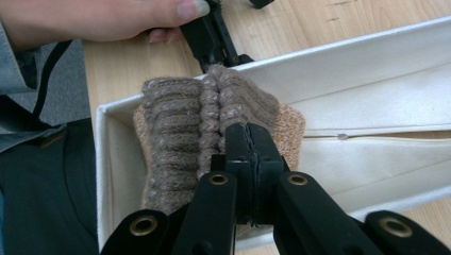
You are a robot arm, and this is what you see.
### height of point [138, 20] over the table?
2.7 in.

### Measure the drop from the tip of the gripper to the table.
4.7 in.

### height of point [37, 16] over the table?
2.5 in.

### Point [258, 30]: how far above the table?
0.0 in.

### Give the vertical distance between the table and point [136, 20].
2.7 in.

